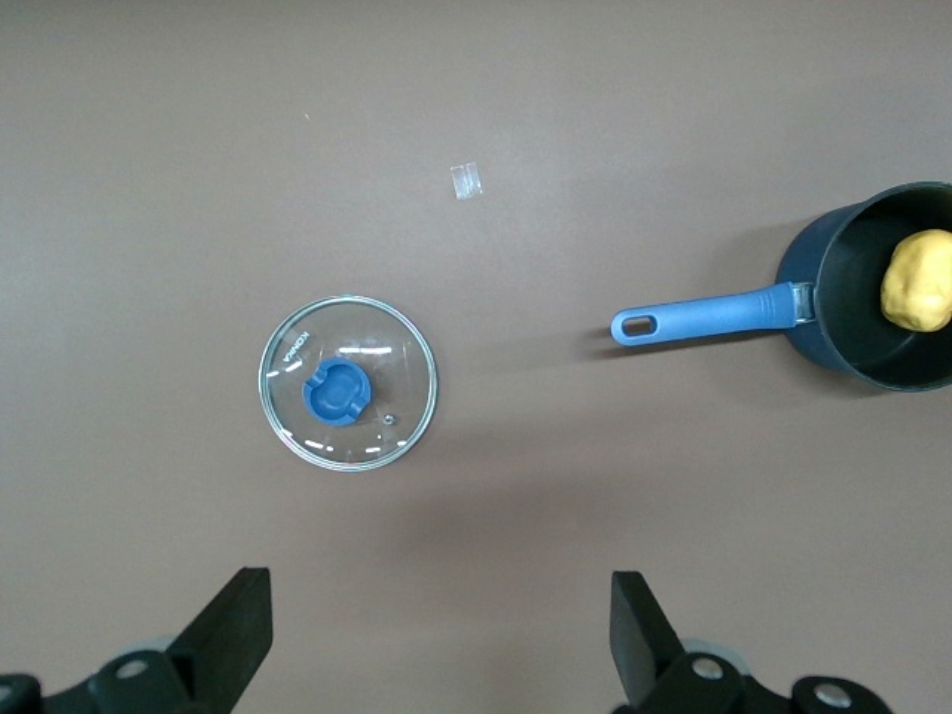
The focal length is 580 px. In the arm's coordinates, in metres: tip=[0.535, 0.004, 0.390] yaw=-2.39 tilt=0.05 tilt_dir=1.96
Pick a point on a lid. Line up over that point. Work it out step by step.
Lid: pixel (350, 384)
Going straight down, the gripper lands at: (478, 371)
Gap right in the picture ≈ -0.112 m
Gap up in the picture ≈ -0.003 m
Picture right, in the arm's axes = (cos(yaw), sin(yaw)) = (cos(-2.39), sin(-2.39)) = (-0.731, -0.683)
Picture up, in the arm's axes = (-sin(yaw), cos(yaw)) = (0.683, -0.731)
Move = gap right * picture right + gap up * picture up = -0.112 * (-0.731, -0.683) + (-0.003) * (0.683, -0.731) = (0.080, 0.079) m
New position = tip + move = (0.535, 0.004) + (0.080, 0.079) = (0.615, 0.083) m
Distance to move = sqrt(0.080^2 + 0.079^2) = 0.112 m
Lined up before the move (within 0.02 m)? 0.112 >= 0.02, so no
